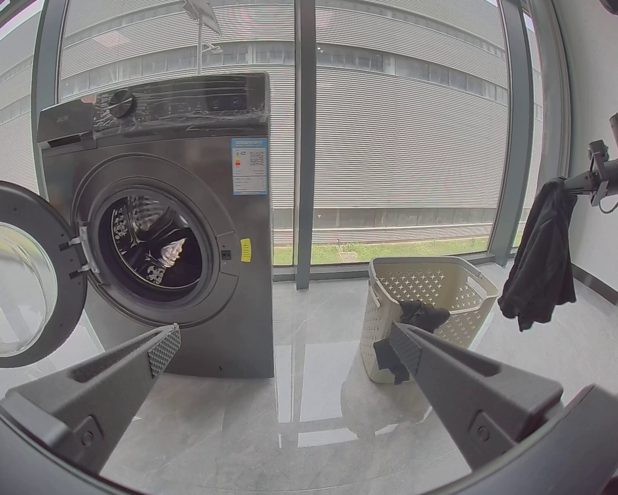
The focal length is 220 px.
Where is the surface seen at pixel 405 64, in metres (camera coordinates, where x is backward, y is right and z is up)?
(-0.899, 0.538, 0.924)

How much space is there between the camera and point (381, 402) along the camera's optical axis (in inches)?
25.13

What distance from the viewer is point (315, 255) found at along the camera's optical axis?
4.213 feet

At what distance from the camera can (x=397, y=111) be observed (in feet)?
3.311

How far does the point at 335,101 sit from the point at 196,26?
787 mm

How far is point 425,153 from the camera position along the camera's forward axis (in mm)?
1135

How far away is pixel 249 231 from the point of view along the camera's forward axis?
18.00 inches

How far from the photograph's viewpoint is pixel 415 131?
42.14 inches

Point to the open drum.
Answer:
[154,243]

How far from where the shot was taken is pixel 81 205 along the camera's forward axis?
1.199ft

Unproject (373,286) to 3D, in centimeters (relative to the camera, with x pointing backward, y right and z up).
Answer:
(-66.4, 19.0, -11.8)

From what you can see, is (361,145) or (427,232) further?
(427,232)

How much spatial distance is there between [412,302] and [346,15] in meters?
1.259

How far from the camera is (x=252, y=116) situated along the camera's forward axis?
1.155 feet

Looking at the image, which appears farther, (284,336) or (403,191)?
(403,191)

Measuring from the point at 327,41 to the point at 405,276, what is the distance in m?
1.089

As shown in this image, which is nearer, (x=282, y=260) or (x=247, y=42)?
(x=247, y=42)

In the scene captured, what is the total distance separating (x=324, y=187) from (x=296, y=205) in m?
0.201
